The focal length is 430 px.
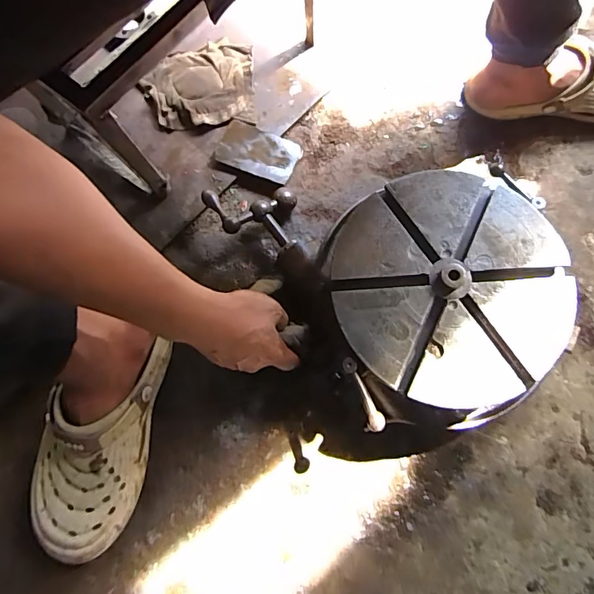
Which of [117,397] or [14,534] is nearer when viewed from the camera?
[117,397]

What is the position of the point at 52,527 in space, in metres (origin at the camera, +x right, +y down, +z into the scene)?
(-0.248, 0.228, 0.506)

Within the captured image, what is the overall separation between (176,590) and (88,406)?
9.34 inches

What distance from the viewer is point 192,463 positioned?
561 mm

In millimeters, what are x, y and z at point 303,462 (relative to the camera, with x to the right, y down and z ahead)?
(10, 190, 555)

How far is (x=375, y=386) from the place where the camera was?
489mm

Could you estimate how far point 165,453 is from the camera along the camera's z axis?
0.562 m

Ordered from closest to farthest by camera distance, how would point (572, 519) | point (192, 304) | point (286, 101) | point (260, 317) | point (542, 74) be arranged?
point (192, 304)
point (260, 317)
point (542, 74)
point (572, 519)
point (286, 101)

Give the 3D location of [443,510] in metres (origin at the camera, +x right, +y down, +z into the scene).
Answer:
(0.174, 0.242, 0.539)

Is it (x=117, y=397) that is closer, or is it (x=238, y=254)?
(x=117, y=397)

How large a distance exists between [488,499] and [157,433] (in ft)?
1.313

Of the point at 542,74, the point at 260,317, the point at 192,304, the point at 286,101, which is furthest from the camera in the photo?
the point at 286,101

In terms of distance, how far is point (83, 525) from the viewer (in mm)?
500

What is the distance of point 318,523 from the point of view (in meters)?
0.547

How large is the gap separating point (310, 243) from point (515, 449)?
1.161 feet

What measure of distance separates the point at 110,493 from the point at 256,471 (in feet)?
0.511

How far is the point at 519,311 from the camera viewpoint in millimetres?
435

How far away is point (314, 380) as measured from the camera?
56.0cm

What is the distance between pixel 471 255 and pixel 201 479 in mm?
406

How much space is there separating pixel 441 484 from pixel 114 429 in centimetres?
37.4

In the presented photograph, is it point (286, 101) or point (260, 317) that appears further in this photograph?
point (286, 101)

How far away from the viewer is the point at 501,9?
384 millimetres

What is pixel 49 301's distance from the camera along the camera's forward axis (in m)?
0.408
